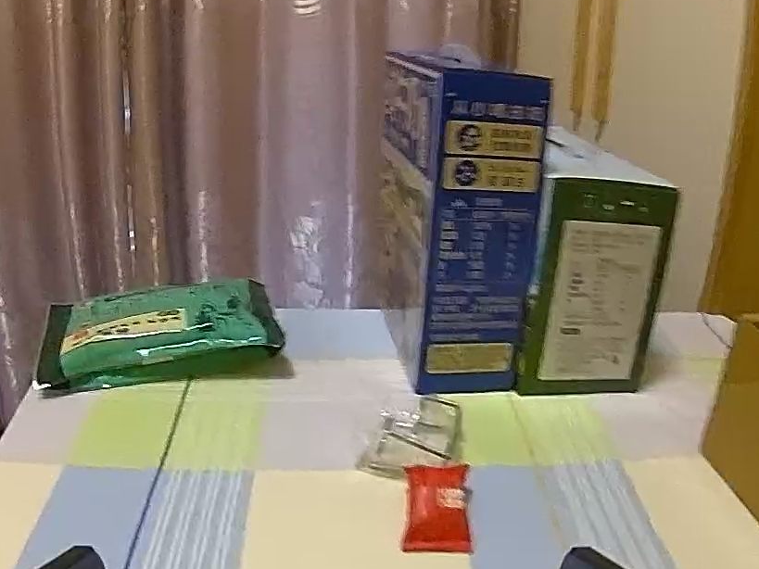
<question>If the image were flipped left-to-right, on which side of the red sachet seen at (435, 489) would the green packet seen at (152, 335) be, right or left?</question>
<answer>Right.</answer>
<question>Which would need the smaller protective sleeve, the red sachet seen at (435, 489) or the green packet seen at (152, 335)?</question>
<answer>The red sachet.</answer>
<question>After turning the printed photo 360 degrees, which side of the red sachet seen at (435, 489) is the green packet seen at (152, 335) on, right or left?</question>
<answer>Left.</answer>
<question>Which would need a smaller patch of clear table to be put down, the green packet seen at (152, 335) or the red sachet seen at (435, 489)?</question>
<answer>The red sachet.</answer>
